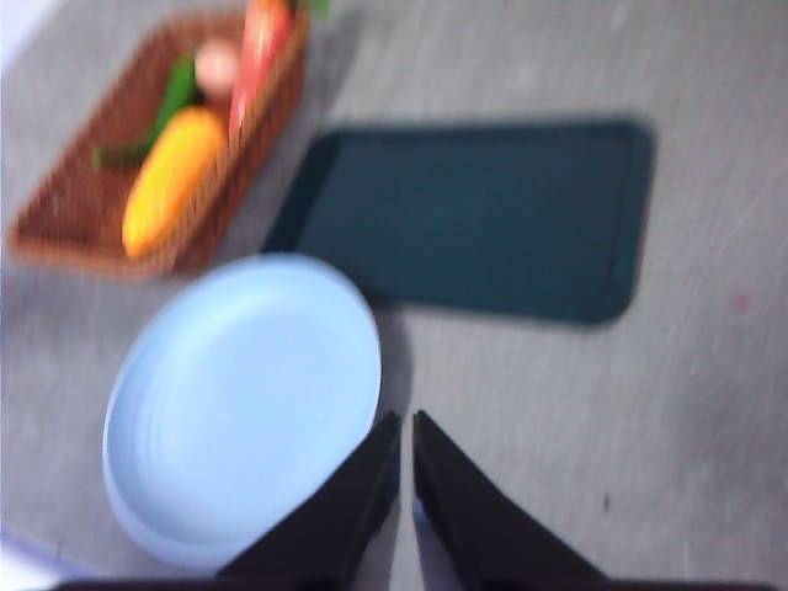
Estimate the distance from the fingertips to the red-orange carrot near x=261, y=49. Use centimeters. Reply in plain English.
The distance from the fingertips to the red-orange carrot near x=261, y=49 is 42.0 centimeters.
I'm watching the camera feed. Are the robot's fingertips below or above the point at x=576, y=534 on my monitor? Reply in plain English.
In the picture, the robot's fingertips are above the point at x=576, y=534.
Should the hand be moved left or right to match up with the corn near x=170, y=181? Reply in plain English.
The lateral correction needed for the corn near x=170, y=181 is to the left.
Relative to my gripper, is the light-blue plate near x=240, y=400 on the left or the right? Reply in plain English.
For alignment with the light-blue plate near x=240, y=400, the direction of travel is left.
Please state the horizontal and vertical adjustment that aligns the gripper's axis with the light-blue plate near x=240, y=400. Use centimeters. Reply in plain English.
To center the light-blue plate near x=240, y=400 on the tool axis, the gripper moves 11.1 centimeters left and 13.2 centimeters down.
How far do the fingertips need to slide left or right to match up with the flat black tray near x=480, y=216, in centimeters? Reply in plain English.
Compared with the fingertips, the flat black tray near x=480, y=216 sits off to the side by 5.2 centimeters right.
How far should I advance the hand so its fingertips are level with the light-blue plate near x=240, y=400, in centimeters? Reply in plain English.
Only counting the approach direction, the light-blue plate near x=240, y=400 is forward of the fingertip plane by 22.2 centimeters.
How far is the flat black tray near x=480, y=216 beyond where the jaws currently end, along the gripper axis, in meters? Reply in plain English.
Moving straight along its axis, the tool tip reaches the level of the flat black tray near x=480, y=216 after 0.266 meters.
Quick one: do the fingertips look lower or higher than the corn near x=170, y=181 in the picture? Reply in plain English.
The fingertips are lower in the picture.
